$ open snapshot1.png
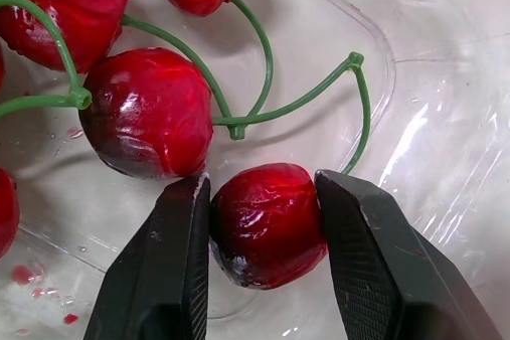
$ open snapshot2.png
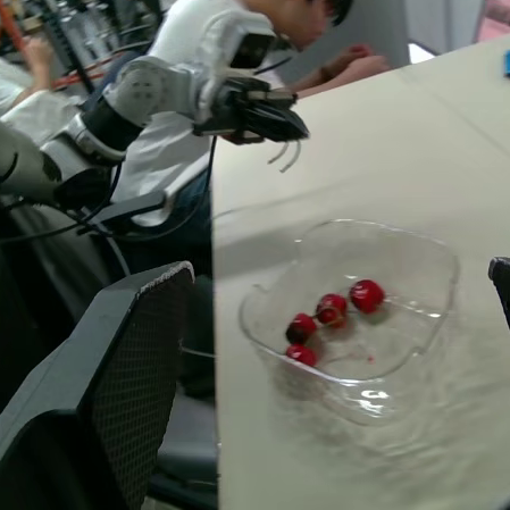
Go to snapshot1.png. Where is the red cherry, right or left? left
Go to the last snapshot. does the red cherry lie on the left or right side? right
